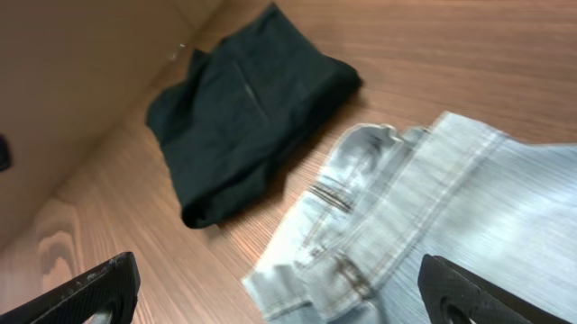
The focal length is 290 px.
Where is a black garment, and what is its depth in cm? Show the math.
Pixel: (265, 88)
Endpoints: (174, 185), (305, 38)
Apparent size = sqrt((305 - 174)^2 + (185 - 38)^2) = 197 px
Actual size ≈ 24.8 cm
Depth = focal length * actual size / apparent size = 290 * 24.8 / 197 = 36.5 cm
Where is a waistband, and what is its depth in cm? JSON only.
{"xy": [325, 273], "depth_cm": 18.9}
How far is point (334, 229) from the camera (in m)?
0.229
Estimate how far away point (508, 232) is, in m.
0.166
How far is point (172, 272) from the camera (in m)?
0.340
